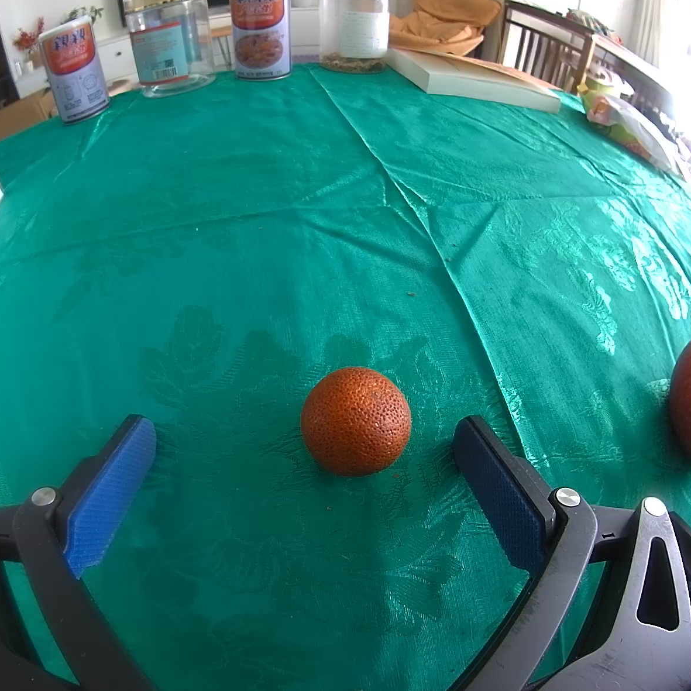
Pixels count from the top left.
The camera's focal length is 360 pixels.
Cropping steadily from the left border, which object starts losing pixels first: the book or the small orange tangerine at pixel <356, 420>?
The small orange tangerine
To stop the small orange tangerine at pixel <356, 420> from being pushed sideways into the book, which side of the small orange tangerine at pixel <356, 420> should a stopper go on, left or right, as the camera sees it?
Right
